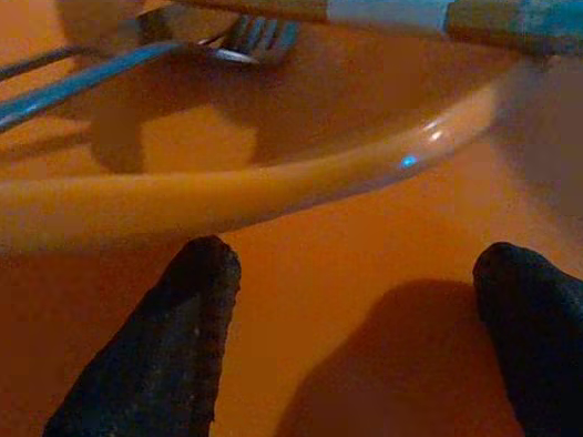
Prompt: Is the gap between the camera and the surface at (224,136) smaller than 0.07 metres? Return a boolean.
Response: false

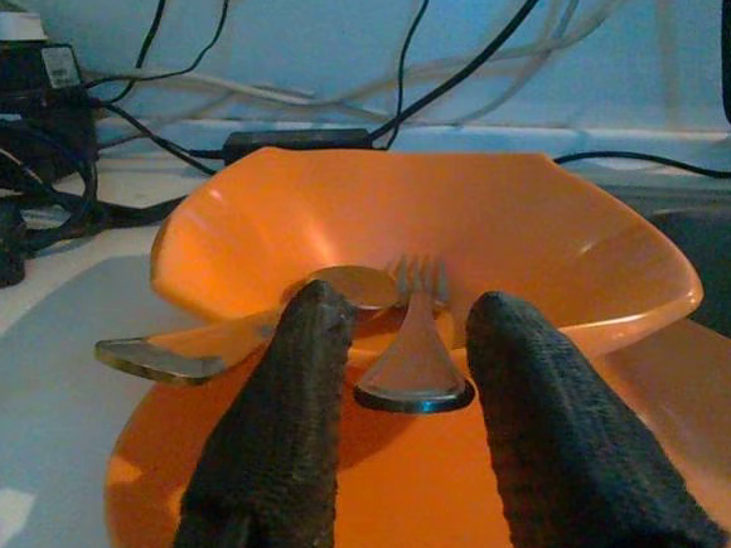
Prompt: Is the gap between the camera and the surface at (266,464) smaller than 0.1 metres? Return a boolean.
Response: true

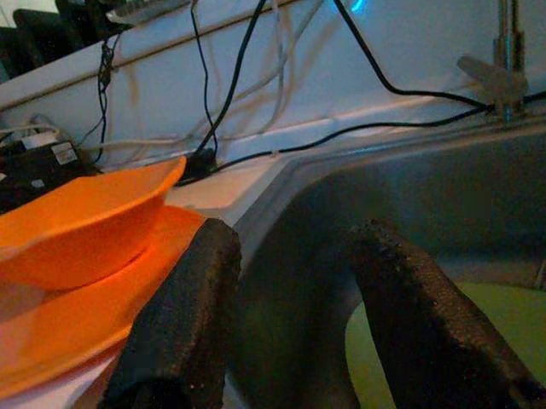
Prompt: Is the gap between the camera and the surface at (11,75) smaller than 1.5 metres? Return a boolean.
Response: true

